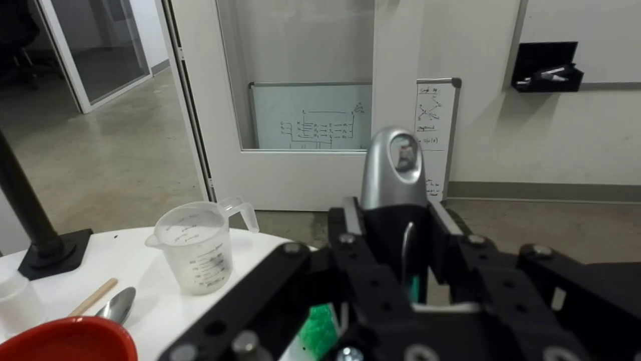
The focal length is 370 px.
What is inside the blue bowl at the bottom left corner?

The bowl at the bottom left is actually red, not blue.

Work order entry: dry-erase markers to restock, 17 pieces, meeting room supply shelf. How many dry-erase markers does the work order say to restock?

The work order says to restock 17 pieces.

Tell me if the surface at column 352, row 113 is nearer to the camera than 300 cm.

Yep

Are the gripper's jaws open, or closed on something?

Closed on a silver and black object.

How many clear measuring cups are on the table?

There is one clear measuring cup on the table.

